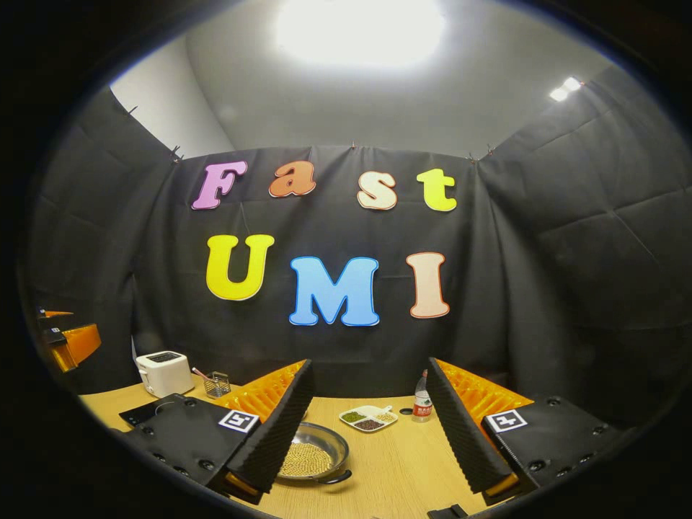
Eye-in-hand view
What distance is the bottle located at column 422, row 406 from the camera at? 51.9 cm
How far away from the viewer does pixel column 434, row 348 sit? 80.5 cm
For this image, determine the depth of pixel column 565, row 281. 46.3 cm
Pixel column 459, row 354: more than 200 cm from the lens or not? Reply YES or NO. NO
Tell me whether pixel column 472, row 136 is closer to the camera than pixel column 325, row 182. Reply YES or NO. NO
